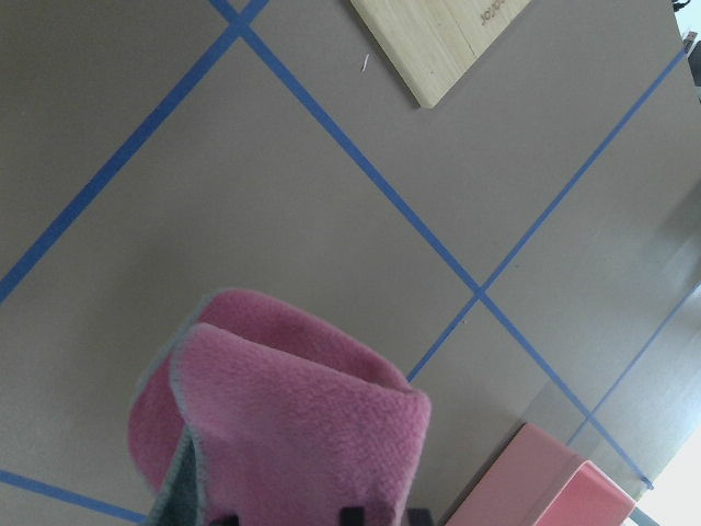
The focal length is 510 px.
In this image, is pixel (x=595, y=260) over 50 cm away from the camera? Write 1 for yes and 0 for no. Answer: 1
